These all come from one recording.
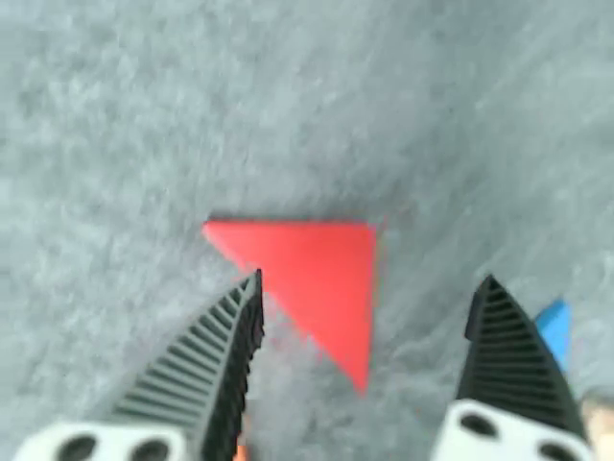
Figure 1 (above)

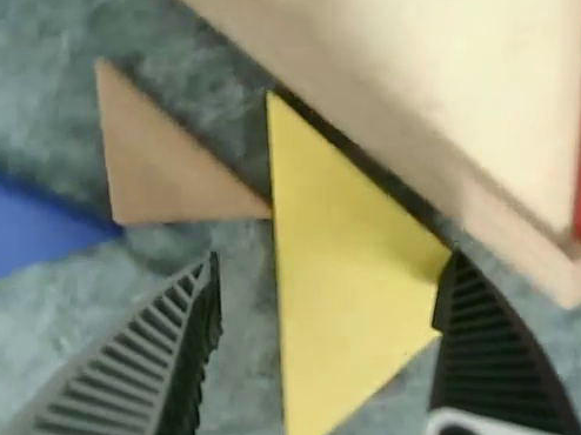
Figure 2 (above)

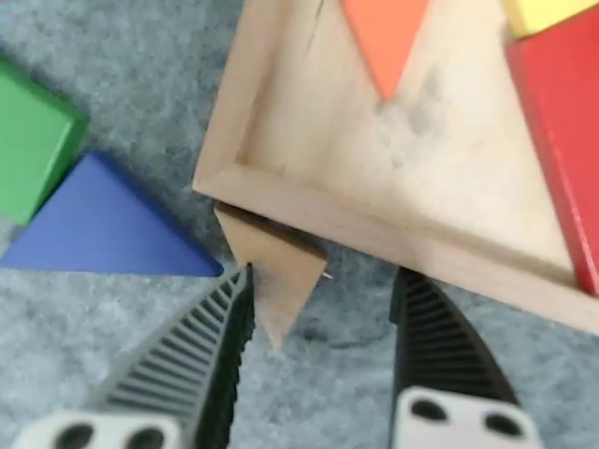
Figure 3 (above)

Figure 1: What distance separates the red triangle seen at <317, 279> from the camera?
Roughly 7.0 in.
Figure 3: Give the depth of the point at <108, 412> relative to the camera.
3.0 in or so.
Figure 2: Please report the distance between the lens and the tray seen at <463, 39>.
4.3 in, roughly.
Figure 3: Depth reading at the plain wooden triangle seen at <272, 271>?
The plain wooden triangle seen at <272, 271> sits about 4.8 in away.
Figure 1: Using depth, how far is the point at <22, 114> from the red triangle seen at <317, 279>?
The distance is about 4.8 in.
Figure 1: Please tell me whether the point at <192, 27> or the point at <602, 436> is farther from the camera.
That's the point at <602, 436>.
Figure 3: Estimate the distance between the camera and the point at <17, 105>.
4.4 in, roughly.
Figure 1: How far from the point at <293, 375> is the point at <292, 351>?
roughly 0.4 in
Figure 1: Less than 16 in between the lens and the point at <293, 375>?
yep
